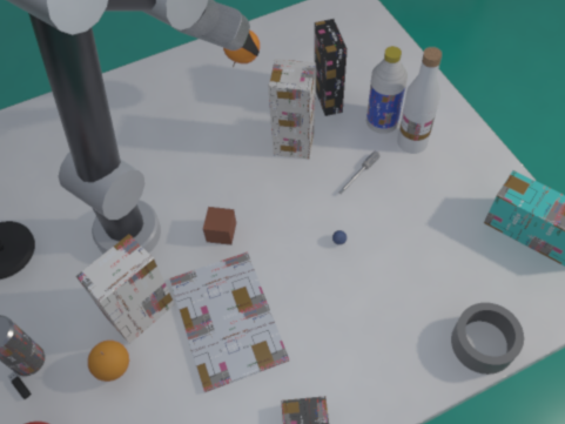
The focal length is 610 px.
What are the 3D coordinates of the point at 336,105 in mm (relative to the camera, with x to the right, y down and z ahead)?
(108, -214, 1231)

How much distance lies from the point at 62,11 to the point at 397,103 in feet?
2.166

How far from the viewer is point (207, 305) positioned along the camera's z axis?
1.031 metres

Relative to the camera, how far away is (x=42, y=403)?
0.963 m

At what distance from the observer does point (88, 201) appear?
0.945 meters

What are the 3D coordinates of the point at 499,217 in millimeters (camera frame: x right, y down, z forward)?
(378, 10, 1066)

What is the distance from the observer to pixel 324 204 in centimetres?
114.0

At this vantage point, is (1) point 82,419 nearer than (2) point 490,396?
Yes

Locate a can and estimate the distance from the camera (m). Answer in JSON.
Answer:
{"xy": [11, 345], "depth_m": 0.893}

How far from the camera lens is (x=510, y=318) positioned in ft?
3.143

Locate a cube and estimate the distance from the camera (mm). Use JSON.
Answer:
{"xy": [220, 226], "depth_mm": 1068}

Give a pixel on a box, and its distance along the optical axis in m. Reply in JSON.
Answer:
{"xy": [544, 220], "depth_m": 1.001}

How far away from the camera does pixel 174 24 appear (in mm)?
842

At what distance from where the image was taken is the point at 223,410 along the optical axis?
0.947 m

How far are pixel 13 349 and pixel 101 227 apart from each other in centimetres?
26.7

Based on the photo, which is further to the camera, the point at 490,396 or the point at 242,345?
the point at 490,396

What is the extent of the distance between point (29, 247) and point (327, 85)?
62.1 cm

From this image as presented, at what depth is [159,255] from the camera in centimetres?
109.6

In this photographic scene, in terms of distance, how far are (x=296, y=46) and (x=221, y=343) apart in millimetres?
699
